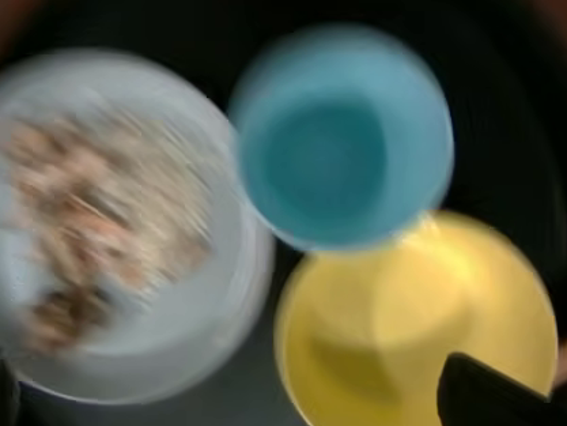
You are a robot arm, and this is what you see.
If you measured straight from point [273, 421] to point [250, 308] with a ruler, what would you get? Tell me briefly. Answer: Measured in 3D, the distance from point [273, 421] to point [250, 308] is 73 mm.
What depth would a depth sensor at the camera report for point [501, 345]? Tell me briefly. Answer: The distance between the lens and point [501, 345] is 239 mm.
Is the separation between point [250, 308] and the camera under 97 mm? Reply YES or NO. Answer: NO.
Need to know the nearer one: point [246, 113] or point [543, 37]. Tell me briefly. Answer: Looking at point [246, 113] and point [543, 37], the camera sits closer to point [246, 113].
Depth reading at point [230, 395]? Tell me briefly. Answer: Point [230, 395] appears at a camera distance of 256 mm.
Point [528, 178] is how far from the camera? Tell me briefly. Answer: The z-distance from the camera to point [528, 178] is 249 mm.
